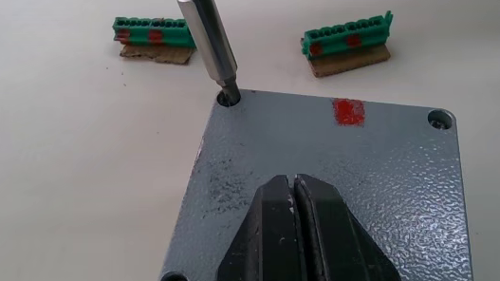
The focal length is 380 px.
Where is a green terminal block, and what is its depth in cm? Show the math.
Pixel: (365, 32)
Edges: (302, 48), (389, 26)
Size in the image = √((389 − 302)² + (48 − 26)²) = 90 px
True size ≈ 4.3 cm
Distance from the camera = focal length × true size / size in the image = 380 × 4.3 / 90 = 18.2 cm
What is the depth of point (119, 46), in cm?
19.7
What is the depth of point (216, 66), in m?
0.10
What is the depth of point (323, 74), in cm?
17.9
